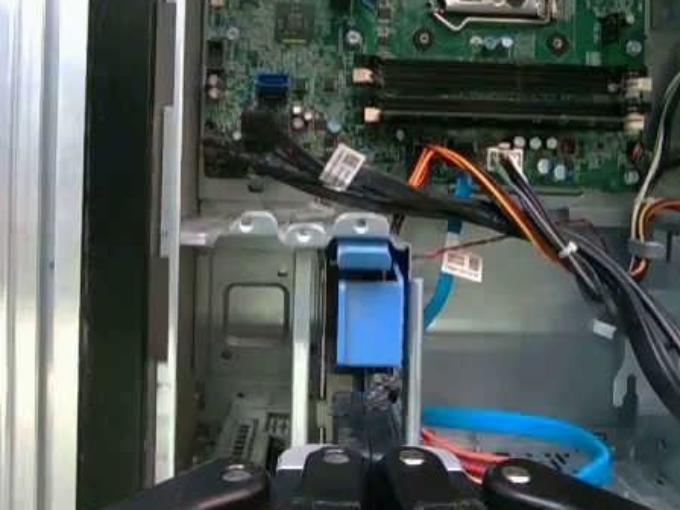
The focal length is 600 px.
Prompt: Can u tell how long the blue bracket at pixel (372, 290) is
(in metres) Digits only.
Response: 0.040

Prompt: Compute the norm of the vector from the circuit board at pixel (475, 28) to the blue bracket at pixel (372, 290). (in metres) Digits only.
Response: 0.197

Prompt: How wide does the blue bracket at pixel (372, 290) measure in metres? Digits only.
Response: 0.021

Prompt: What's the camera depth reading for the blue bracket at pixel (372, 290) in metres? Digits only.
Response: 0.191

